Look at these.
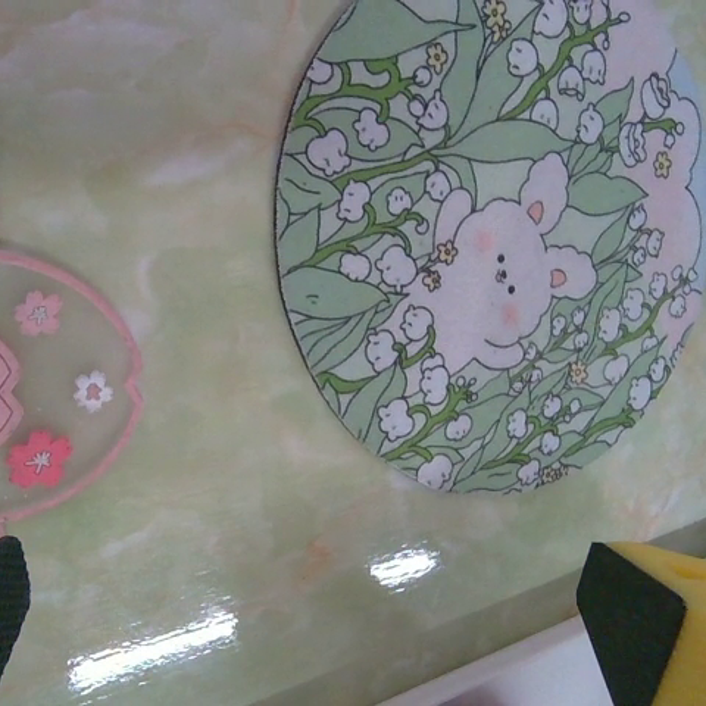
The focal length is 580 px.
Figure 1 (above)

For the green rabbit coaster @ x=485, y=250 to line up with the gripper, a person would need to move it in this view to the left.
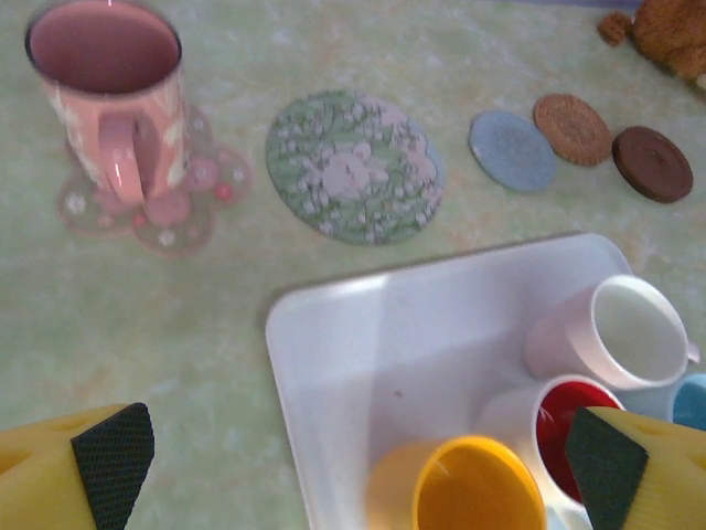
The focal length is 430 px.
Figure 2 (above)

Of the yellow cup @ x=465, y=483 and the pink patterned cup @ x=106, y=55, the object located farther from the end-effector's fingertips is the pink patterned cup.
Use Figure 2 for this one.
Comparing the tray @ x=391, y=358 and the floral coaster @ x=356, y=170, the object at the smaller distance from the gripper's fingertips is the tray.
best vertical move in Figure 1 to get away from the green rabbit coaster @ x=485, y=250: down
